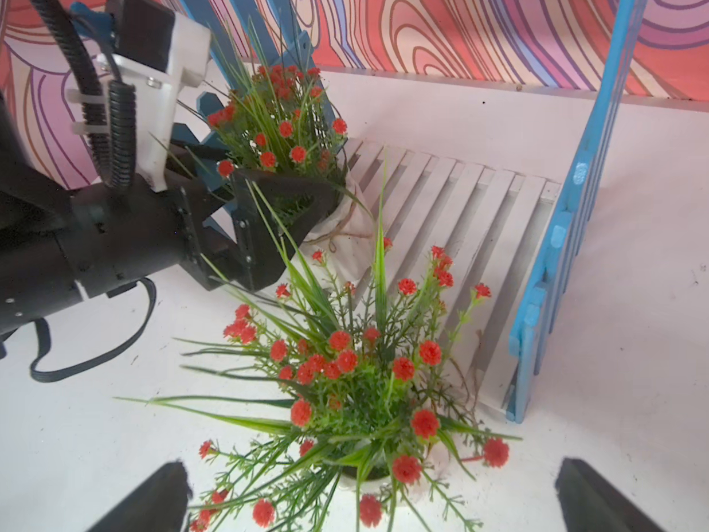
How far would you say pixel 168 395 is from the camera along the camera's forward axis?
0.397 meters

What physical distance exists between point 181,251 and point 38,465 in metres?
0.310

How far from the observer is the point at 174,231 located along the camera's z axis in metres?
0.246

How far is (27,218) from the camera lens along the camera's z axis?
0.203 meters

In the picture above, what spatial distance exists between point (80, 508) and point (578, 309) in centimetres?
46.9

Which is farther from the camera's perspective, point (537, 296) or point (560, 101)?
point (560, 101)

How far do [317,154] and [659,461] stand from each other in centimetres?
31.4

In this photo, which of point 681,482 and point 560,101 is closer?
point 681,482

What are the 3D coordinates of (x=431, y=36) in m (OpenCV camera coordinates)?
(0.106, -0.292, 0.517)

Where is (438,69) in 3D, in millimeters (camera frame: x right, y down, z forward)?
(121, -262, 543)

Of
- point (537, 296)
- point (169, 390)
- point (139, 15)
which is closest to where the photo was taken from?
point (537, 296)

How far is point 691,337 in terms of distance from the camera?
11.07 inches

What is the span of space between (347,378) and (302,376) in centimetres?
2.1

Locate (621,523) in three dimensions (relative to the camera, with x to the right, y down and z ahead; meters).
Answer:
(0.053, 0.047, 0.073)

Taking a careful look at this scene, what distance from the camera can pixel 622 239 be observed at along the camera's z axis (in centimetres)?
33.8

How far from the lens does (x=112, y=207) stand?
226 millimetres

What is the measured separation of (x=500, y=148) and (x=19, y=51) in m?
0.669

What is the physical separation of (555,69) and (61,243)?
0.517 meters

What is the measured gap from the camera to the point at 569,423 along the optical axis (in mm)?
279

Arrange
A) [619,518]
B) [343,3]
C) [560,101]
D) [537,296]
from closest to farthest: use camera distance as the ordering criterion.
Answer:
[619,518]
[537,296]
[560,101]
[343,3]

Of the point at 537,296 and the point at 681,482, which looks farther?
the point at 681,482

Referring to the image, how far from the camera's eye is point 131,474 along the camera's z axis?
365 millimetres

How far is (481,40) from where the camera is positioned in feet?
1.586
